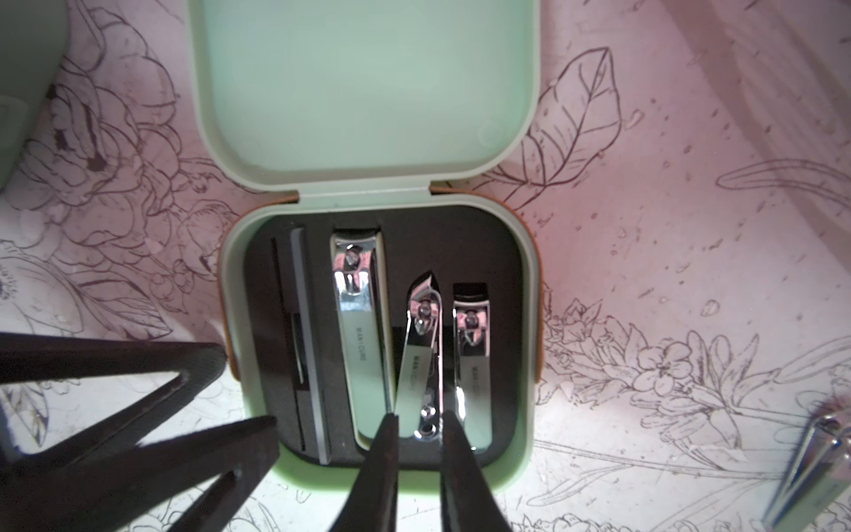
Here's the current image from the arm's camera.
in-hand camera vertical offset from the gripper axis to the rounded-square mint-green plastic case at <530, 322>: 1 inch up
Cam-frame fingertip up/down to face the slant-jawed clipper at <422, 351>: up
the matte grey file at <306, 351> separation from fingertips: 2 inches
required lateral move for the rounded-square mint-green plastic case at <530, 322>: right
